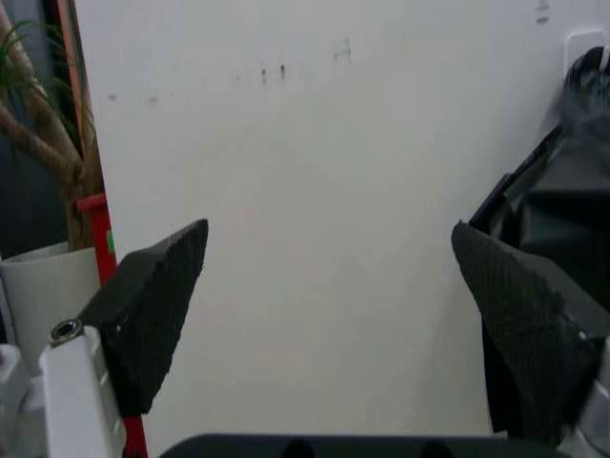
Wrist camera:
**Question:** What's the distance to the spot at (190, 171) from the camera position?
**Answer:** I'd say 20.1 inches.

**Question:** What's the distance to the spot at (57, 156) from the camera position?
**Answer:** I'd say 33.8 inches.

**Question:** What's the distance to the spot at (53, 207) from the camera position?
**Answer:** I'd say 40.6 inches.

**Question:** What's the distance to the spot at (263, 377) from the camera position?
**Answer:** I'd say 21.0 inches.

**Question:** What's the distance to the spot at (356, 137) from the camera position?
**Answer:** I'd say 18.9 inches.

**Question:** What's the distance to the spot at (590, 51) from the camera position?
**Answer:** I'd say 16.4 inches.

